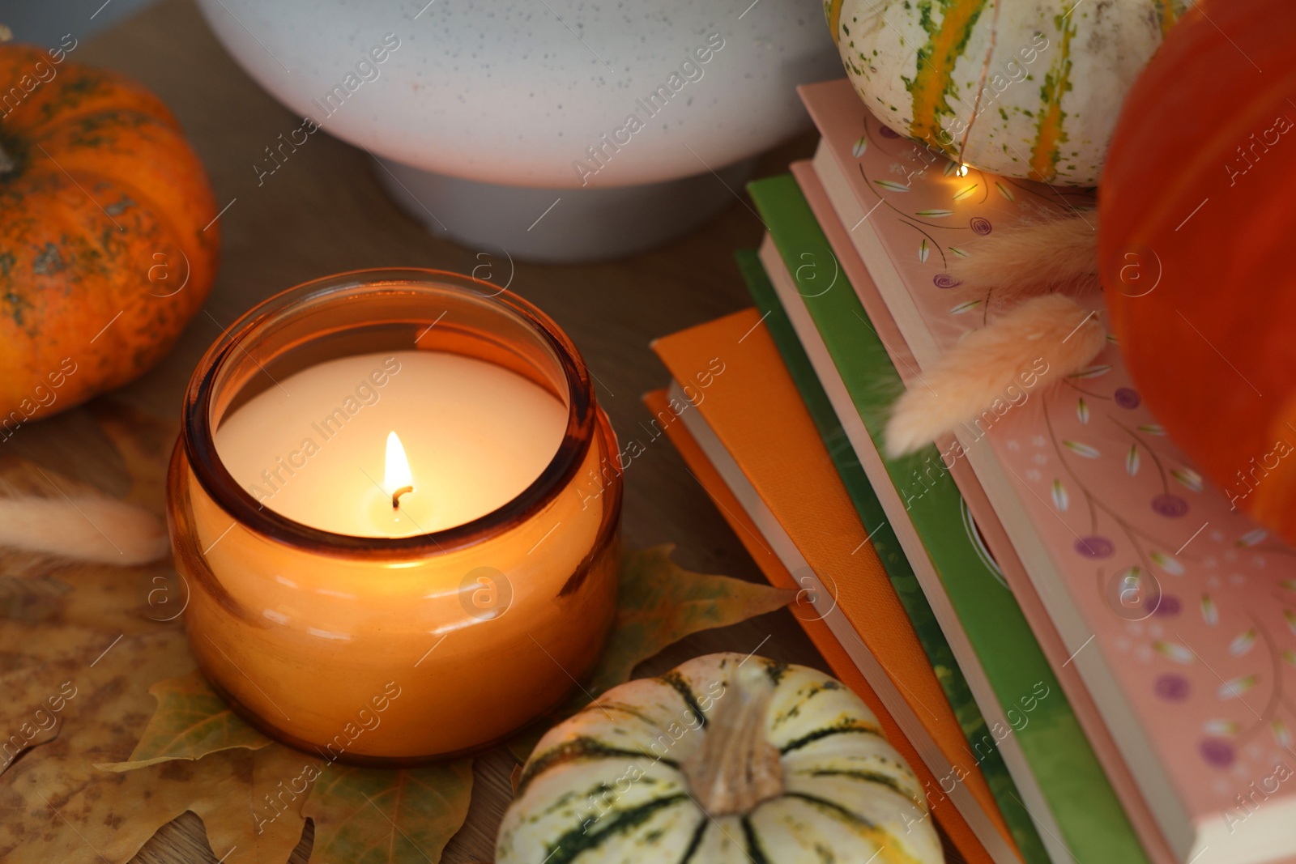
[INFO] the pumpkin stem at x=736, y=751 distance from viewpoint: 12.0 inches
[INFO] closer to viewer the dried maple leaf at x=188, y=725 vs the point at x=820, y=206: the dried maple leaf at x=188, y=725
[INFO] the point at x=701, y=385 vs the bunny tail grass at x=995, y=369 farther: the point at x=701, y=385
